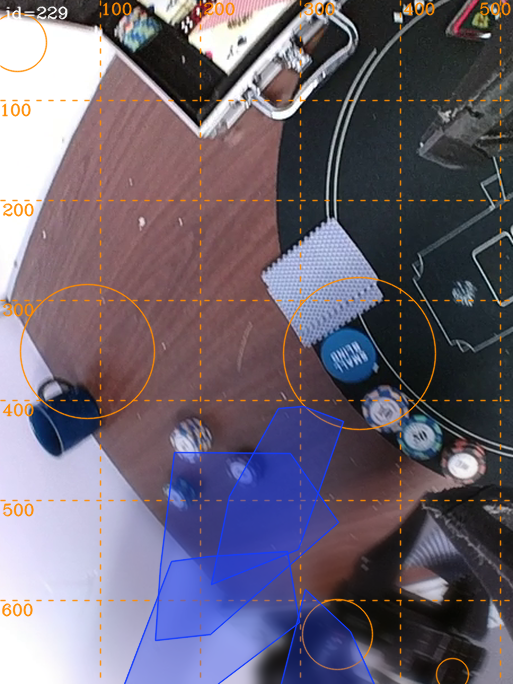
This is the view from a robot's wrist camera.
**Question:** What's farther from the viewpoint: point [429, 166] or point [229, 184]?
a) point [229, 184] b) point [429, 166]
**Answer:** a

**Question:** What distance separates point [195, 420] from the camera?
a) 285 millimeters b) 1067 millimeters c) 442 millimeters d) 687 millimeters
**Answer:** c

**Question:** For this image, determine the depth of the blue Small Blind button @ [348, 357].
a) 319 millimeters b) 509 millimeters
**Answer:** a

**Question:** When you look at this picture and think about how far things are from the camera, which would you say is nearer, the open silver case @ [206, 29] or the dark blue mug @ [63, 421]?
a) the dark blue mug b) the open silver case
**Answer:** b

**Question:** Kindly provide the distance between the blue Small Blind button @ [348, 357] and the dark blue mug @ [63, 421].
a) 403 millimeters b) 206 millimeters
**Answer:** a

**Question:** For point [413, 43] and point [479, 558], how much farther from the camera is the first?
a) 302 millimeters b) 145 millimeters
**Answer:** b

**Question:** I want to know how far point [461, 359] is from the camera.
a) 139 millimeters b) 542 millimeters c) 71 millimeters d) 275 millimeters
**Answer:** d

